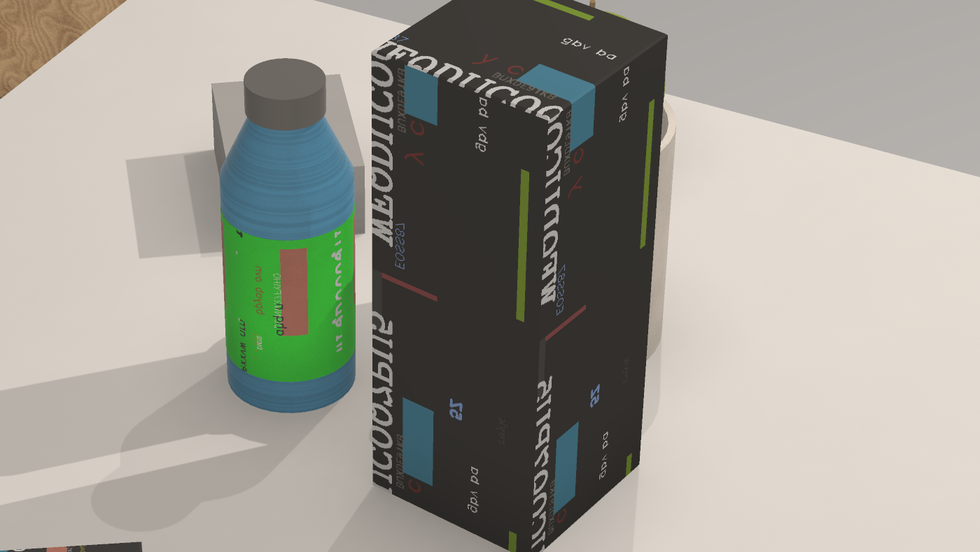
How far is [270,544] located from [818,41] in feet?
5.771

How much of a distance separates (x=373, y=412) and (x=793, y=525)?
0.524 feet

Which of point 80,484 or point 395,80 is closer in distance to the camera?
point 395,80

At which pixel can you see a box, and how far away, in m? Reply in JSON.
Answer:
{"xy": [512, 260], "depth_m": 0.929}

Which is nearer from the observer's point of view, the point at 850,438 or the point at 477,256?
the point at 477,256

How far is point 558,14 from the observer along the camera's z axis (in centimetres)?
94.6

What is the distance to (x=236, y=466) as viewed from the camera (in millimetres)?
1037

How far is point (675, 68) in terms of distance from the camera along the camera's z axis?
2.634m

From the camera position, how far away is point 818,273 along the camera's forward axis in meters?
1.152

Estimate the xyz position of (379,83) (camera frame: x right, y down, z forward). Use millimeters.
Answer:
(-37, -65, 929)

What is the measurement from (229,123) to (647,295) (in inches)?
10.07

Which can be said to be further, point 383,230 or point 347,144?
point 347,144

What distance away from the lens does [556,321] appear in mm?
945

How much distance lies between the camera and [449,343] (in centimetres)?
96.7

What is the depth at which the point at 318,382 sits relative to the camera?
1061 millimetres

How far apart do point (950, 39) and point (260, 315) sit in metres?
1.752

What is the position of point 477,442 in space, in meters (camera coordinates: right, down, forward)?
(-0.005, 0.059, 0.982)

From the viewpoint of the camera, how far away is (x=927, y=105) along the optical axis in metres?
2.587
